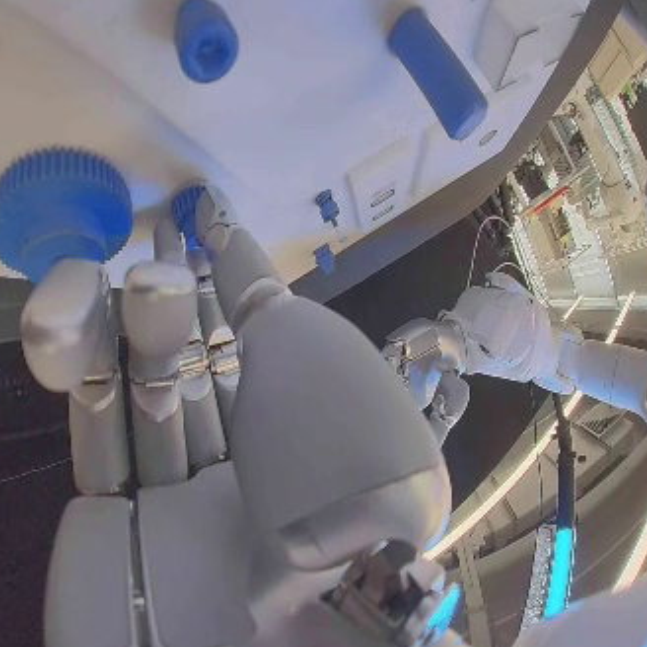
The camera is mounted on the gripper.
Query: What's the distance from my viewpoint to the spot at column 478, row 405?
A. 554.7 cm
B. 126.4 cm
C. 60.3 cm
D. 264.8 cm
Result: B.
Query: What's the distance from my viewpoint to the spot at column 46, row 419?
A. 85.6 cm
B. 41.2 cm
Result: B.
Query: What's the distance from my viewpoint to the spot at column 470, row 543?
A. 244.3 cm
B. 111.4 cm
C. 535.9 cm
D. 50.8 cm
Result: A.
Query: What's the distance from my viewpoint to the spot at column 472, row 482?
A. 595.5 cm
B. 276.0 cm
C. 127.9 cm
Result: C.
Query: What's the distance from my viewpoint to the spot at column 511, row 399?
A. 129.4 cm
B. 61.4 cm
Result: A.
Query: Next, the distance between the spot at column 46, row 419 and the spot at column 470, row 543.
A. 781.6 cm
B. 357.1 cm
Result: B.
